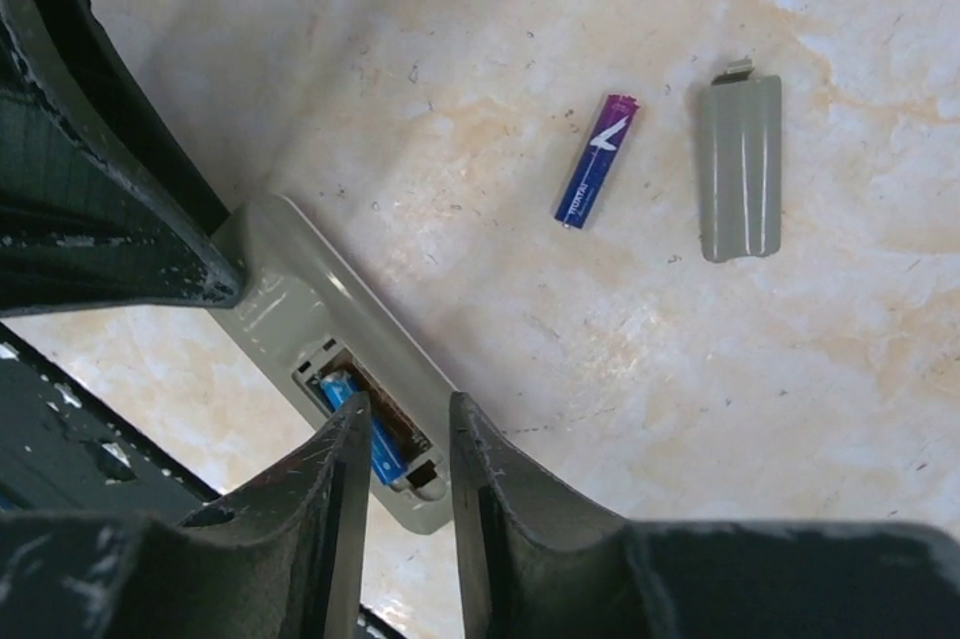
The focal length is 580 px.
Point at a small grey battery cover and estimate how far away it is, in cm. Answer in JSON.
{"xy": [743, 99], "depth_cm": 17.6}
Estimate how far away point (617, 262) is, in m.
0.20
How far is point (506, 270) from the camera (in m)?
0.20
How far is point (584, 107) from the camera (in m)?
0.19
